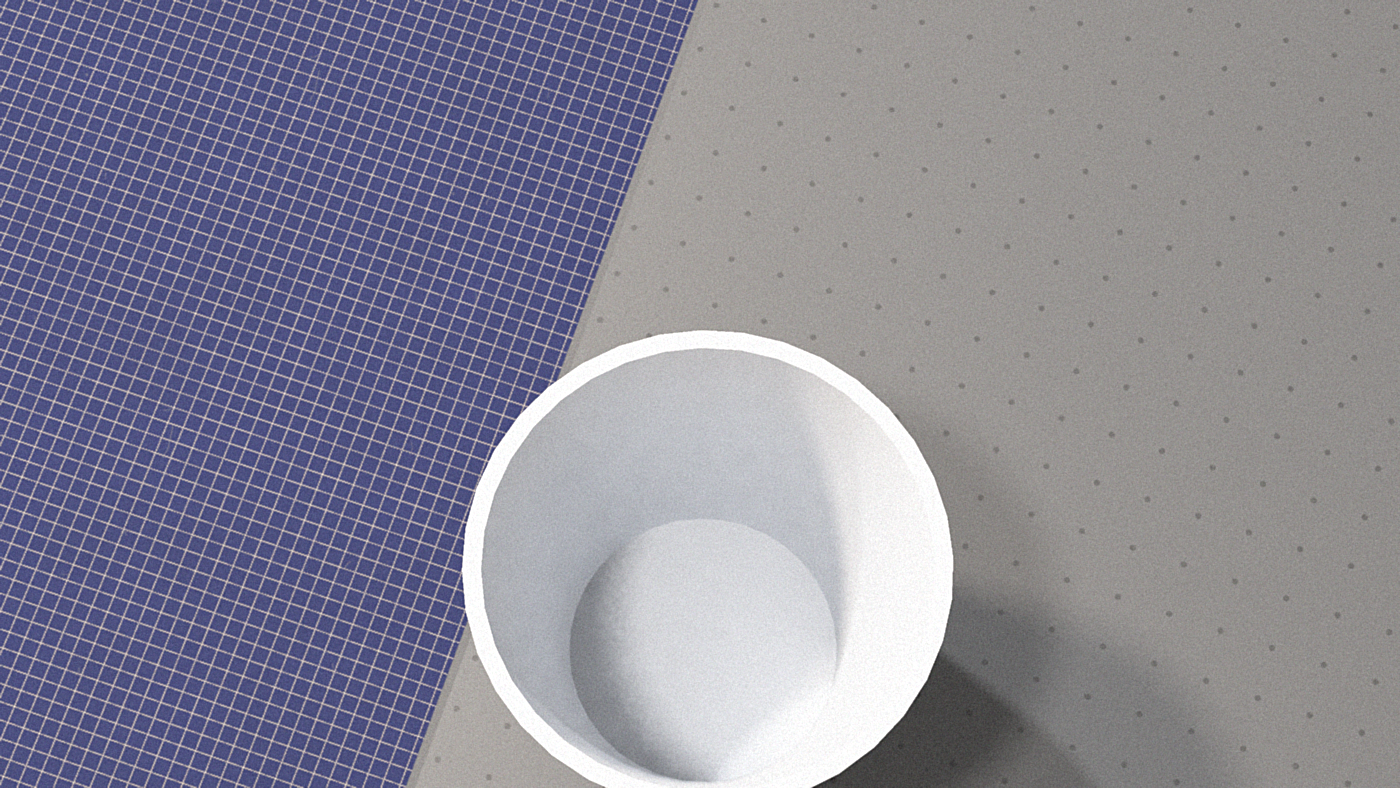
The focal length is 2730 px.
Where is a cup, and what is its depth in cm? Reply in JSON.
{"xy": [707, 566], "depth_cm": 53.4}
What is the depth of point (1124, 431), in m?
0.547
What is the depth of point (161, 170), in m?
1.412
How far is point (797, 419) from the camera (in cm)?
48.8
